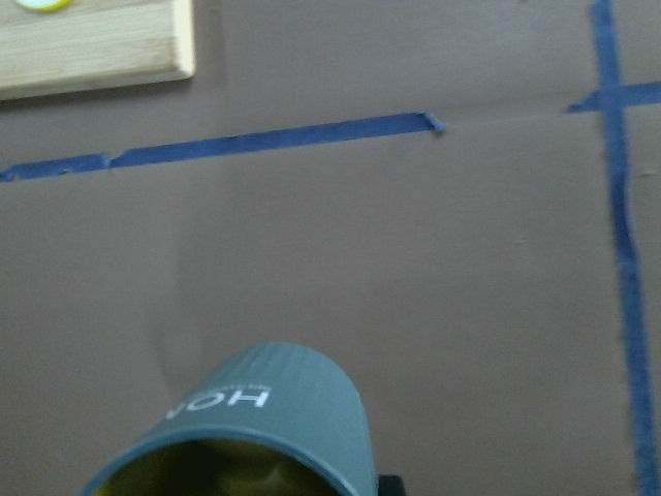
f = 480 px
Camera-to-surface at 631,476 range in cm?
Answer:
22.3 cm
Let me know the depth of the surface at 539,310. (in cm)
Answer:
23.1 cm
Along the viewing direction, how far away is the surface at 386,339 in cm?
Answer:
24.4 cm
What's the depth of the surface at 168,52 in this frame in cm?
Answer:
24.9 cm
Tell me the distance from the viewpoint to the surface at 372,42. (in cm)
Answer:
24.5 cm
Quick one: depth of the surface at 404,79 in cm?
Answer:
24.2 cm
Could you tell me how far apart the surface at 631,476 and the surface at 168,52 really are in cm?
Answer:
30.9 cm
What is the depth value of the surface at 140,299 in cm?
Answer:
27.2 cm
